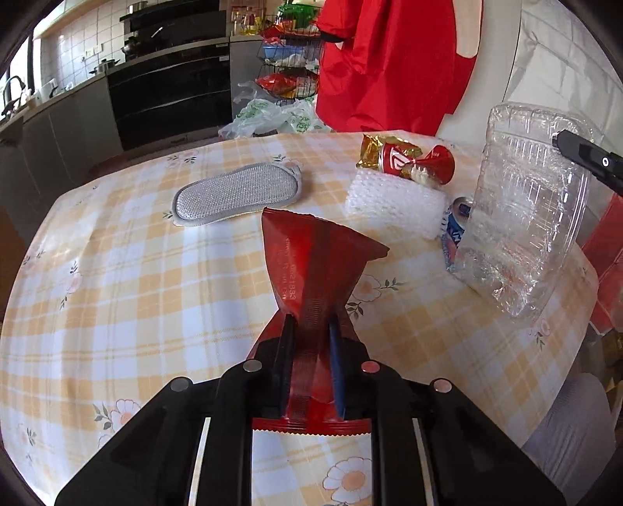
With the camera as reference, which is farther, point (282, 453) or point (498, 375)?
point (498, 375)

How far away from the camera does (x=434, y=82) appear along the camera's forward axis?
37.8 centimetres

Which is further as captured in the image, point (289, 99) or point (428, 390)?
point (289, 99)

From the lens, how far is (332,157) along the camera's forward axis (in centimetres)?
37.1

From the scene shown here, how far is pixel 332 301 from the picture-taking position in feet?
0.393

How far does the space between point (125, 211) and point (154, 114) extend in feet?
5.229

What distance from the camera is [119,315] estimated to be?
166mm

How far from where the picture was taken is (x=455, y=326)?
190mm

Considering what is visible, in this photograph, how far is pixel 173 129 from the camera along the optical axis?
1364 millimetres

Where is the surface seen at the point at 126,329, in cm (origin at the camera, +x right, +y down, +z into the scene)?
(-16.2, 6.3, 15.9)

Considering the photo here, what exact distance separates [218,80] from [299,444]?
1852mm

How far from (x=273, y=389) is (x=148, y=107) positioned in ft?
6.232

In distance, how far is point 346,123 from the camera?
1.822ft

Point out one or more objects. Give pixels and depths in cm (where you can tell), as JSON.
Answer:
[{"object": "red snack wrapper", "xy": [311, 257], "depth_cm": 12.8}, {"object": "checked tablecloth", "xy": [136, 280], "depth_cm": 19.3}, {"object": "crushed red can", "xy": [405, 162], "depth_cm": 25.2}, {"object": "red cloth", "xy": [389, 58]}, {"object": "white foam net", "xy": [393, 202]}]

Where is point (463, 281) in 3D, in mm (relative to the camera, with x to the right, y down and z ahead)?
(169, 25, 224)

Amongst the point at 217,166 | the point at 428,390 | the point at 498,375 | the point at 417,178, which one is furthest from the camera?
the point at 217,166

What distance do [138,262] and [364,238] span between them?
0.733 ft

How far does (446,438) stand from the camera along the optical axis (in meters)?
0.043
